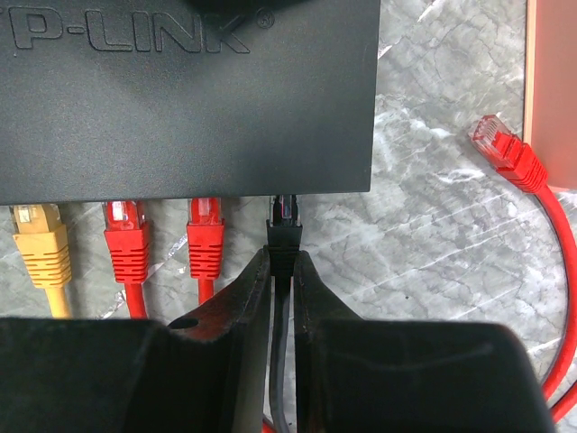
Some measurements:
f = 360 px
- What's the camera depth reading for the surface at 32,227? I need it in cm. Just the number.
= 11.9
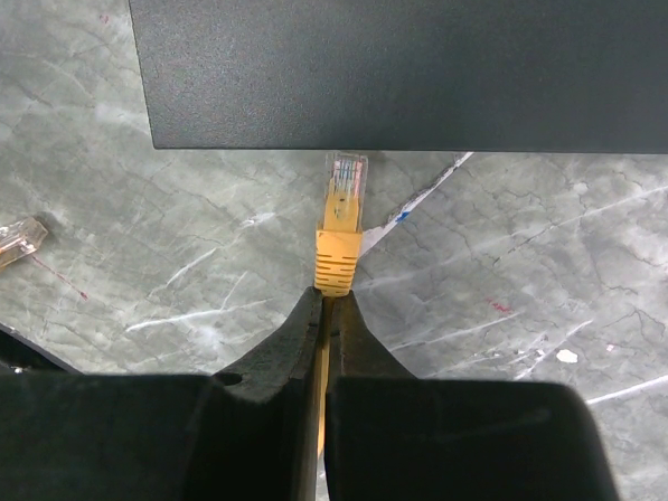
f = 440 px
- What's the camera depth reading for the surface at 1,383? I need it in cm. Just the number.
= 3.5
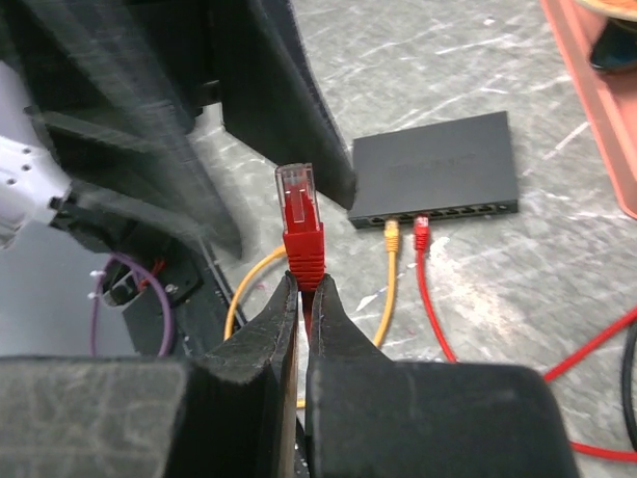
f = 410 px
- What's the camera depth reading for the surface at 3,315? I need it in cm. Just the number.
= 62.2
